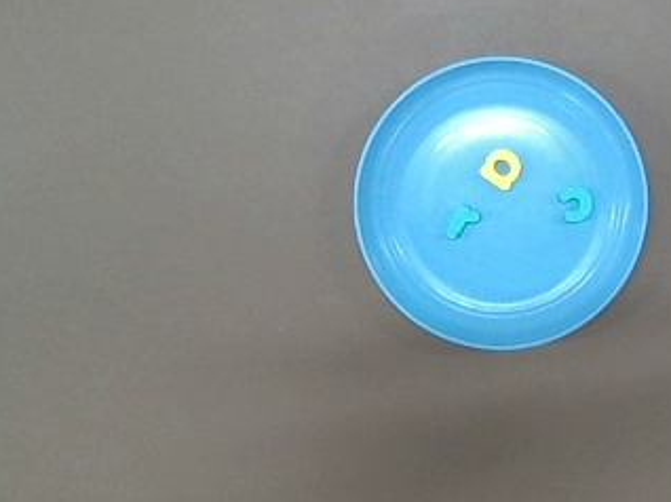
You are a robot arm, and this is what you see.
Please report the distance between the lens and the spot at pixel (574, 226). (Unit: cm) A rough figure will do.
About 55 centimeters
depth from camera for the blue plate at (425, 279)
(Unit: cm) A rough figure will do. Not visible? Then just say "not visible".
About 57 centimeters
